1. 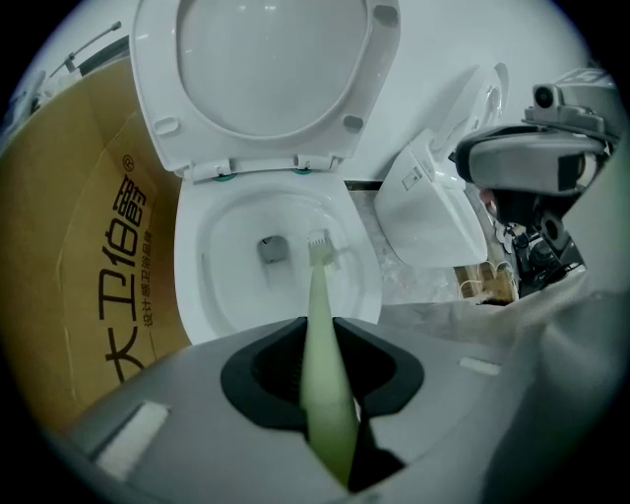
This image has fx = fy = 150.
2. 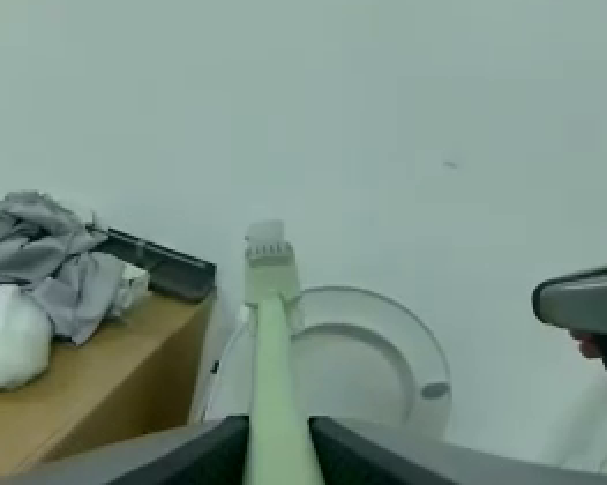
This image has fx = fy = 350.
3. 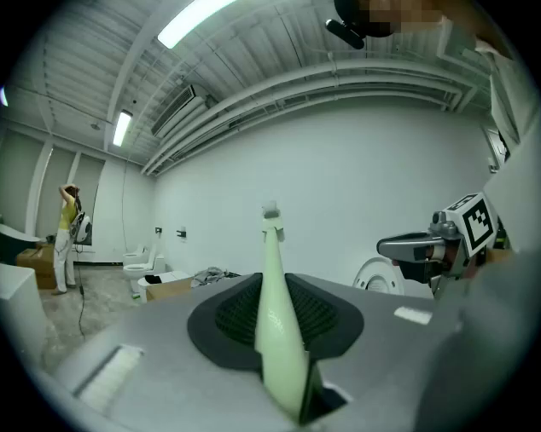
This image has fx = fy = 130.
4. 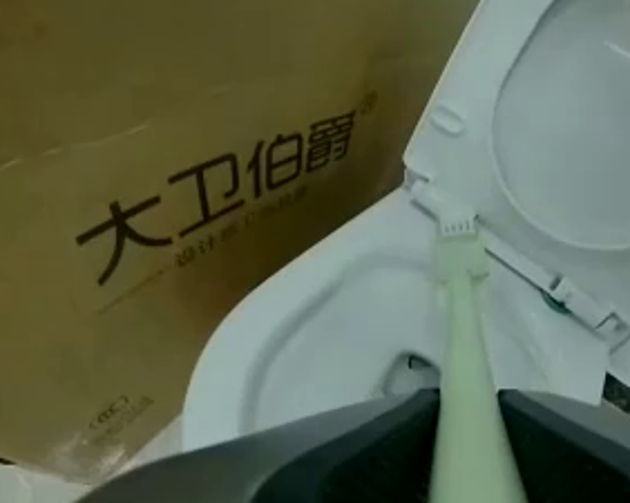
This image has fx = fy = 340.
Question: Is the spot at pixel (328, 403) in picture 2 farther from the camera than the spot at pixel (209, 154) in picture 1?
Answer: yes

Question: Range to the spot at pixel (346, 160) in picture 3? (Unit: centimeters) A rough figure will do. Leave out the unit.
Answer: 98

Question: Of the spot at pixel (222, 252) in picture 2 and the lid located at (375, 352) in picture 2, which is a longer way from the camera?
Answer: spot at pixel (222, 252) in picture 2

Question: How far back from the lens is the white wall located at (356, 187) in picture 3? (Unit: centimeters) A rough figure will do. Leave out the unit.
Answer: 93

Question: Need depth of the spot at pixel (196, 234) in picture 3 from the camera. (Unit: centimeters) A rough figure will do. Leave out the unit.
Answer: 166

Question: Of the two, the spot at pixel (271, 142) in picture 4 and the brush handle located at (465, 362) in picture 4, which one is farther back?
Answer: spot at pixel (271, 142) in picture 4

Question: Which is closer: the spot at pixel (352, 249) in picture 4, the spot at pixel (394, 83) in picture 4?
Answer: spot at pixel (352, 249) in picture 4

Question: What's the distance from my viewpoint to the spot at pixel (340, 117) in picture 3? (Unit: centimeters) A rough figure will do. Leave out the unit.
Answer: 103

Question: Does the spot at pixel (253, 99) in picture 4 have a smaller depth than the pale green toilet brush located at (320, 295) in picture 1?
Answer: no

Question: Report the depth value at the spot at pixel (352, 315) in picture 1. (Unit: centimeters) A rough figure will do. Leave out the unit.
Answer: 27

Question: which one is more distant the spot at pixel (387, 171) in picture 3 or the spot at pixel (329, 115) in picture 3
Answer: spot at pixel (329, 115) in picture 3

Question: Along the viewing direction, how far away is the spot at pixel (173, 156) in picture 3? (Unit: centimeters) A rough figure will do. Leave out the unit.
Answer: 210

